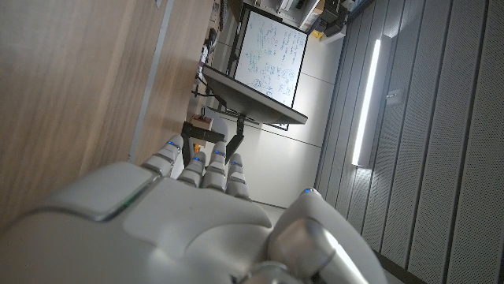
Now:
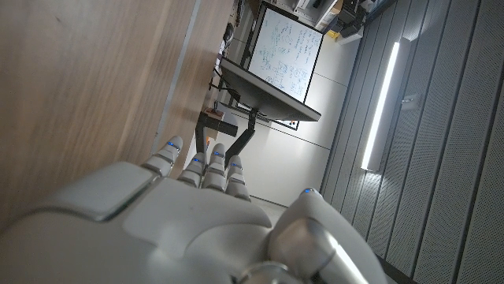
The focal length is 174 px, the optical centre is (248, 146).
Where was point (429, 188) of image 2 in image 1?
[417, 179]
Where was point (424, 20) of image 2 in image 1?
[402, 17]
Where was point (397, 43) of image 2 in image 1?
[378, 41]
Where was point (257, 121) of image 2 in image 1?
[248, 124]
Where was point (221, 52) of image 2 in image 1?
[204, 59]
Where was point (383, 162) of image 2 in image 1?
[372, 157]
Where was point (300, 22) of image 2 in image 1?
[284, 23]
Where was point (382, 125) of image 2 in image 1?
[369, 121]
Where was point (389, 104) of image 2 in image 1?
[374, 100]
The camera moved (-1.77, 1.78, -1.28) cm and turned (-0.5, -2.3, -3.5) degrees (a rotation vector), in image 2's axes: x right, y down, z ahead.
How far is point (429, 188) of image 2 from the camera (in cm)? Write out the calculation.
Match in image 1: (417, 179)
Lens distortion: small
Without the rotation = (417, 179) rotated by (0.5, 2.3, 3.5) degrees = (428, 190)
Shift in y = 190 - 188 = 2 px, too small to triangulate
Depth by eye ≈ 120.7 cm
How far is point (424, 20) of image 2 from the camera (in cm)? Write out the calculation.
Match in image 1: (402, 17)
Lens distortion: small, but non-square pixels can throw off triangulation
Depth by eye ≈ 158.7 cm
